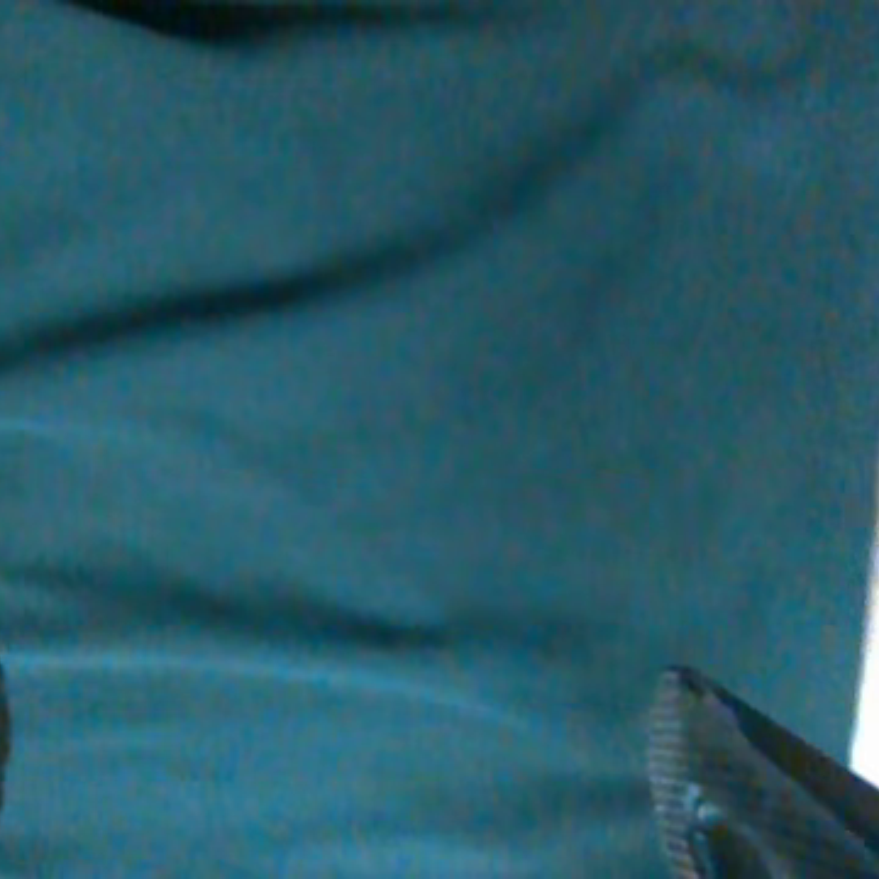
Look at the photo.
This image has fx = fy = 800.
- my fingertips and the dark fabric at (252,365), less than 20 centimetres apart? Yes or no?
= yes
